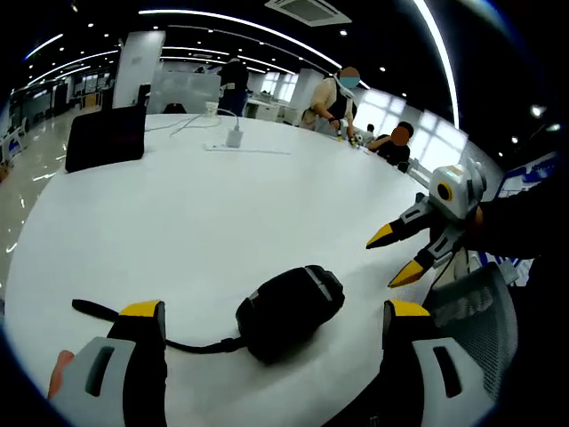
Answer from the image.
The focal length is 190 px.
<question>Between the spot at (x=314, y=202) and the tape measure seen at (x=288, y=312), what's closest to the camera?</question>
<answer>The tape measure seen at (x=288, y=312)</answer>
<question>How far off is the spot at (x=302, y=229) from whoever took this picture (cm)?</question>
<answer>31.7 cm</answer>
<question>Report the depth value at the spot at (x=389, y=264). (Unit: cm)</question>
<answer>30.9 cm</answer>
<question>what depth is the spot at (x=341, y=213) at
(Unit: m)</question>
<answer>0.407 m</answer>
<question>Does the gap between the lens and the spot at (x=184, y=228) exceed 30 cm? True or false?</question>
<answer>False</answer>
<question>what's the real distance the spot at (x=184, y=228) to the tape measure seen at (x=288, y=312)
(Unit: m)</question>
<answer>0.196 m</answer>
